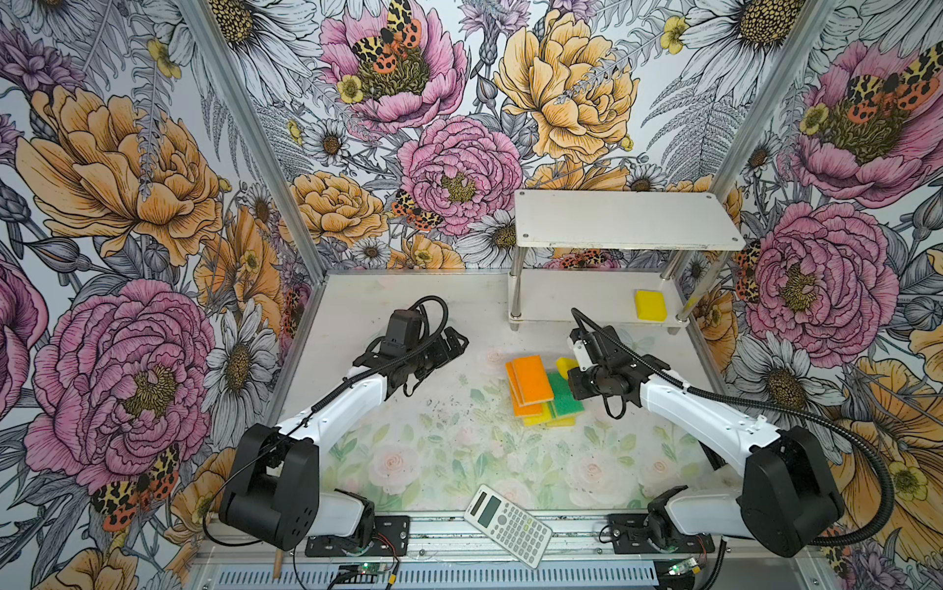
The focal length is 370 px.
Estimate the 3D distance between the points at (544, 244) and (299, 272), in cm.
79.1
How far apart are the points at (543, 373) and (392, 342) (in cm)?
38.1
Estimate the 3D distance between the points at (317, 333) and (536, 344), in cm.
63.7
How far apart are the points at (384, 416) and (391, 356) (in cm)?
30.4
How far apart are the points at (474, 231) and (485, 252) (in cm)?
10.1
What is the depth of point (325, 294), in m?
1.196
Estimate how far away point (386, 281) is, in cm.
124.3
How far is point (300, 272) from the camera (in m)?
1.177
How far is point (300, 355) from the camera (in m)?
1.045
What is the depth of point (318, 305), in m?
1.160
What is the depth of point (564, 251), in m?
1.239
